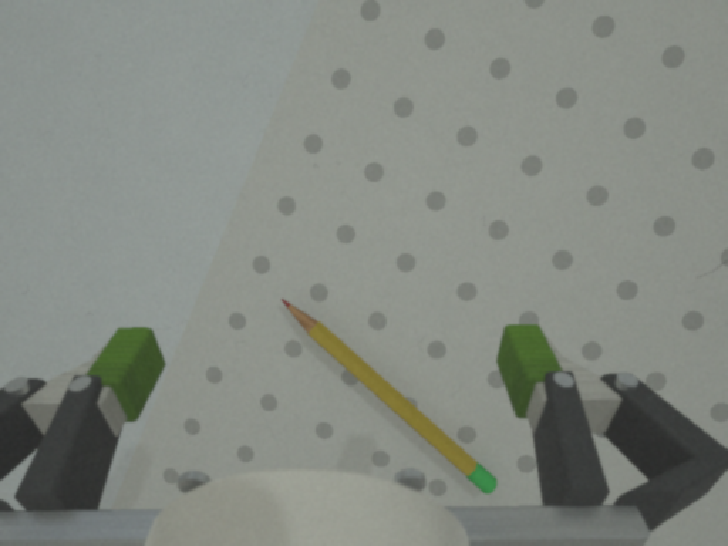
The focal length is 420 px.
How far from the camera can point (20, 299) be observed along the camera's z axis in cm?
23.3

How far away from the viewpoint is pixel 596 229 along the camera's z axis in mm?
195

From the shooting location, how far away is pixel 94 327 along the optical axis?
23.0 cm

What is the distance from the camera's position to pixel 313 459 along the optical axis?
22.4 cm

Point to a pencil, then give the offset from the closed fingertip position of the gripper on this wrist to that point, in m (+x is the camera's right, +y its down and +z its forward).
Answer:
(395, 401), offset (0.026, 0.042, 0.083)

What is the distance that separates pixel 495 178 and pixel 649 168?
0.07 meters

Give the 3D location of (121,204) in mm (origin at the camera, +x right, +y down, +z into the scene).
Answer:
(-126, -36, 220)

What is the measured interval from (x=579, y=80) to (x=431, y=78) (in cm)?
6.5

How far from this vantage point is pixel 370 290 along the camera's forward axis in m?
0.21

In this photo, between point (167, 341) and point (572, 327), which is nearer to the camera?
point (572, 327)

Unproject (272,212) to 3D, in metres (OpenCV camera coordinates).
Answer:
(-0.046, -0.030, 0.211)

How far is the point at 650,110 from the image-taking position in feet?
0.61

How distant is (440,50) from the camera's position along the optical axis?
19.4 centimetres

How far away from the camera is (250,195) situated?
0.693 ft

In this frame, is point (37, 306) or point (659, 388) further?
point (37, 306)

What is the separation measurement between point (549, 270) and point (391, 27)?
0.14 metres

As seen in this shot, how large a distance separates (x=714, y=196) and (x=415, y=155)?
134mm
